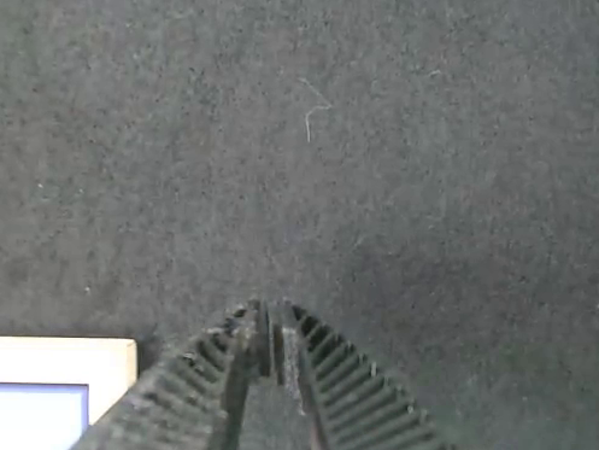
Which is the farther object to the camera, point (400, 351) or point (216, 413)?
point (400, 351)

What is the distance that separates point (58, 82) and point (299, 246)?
0.273ft

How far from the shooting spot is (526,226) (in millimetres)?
156

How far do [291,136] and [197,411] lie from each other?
89 mm

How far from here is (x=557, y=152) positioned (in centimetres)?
15.7

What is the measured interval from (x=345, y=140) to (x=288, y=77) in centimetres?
2.4

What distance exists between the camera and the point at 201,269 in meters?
0.16

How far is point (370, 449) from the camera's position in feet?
0.28

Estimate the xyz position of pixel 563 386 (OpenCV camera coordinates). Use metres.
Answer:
(0.076, 0.046, 0.154)

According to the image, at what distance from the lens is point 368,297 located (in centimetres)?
15.6

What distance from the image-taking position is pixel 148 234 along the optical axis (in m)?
0.16

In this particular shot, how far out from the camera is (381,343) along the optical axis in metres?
0.16

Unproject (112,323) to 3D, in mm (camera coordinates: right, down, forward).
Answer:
(-53, 28, 157)

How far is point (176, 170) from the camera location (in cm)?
15.8

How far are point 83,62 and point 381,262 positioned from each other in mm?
103

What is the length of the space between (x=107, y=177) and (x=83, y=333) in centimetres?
4.5

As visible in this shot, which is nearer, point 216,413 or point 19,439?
point 216,413

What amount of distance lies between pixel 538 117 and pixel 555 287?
49 millimetres

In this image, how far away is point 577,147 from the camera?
15.7cm

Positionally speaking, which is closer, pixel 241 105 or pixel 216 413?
pixel 216 413

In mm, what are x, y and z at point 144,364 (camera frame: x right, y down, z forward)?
(-44, 40, 156)
